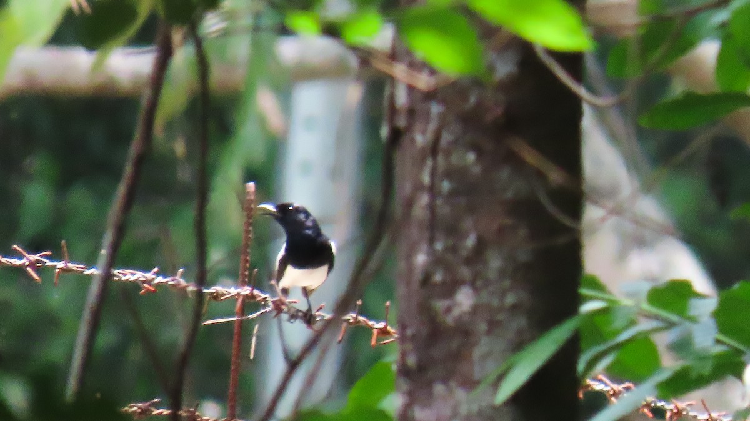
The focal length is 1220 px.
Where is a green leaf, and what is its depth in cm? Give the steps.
Position in the image: (648, 50)
Edge pixels: (607, 67), (690, 33)
Size in the image = sqrt((690 - 607)^2 + (67 - 33)^2) = 90 px
True size ≈ 11.0 cm
Distance from the camera = focal length * true size / size in the image = 1220 * 11.0 / 90 = 149.1 cm
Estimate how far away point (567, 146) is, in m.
1.370
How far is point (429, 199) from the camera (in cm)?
137.4
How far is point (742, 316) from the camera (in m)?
1.357
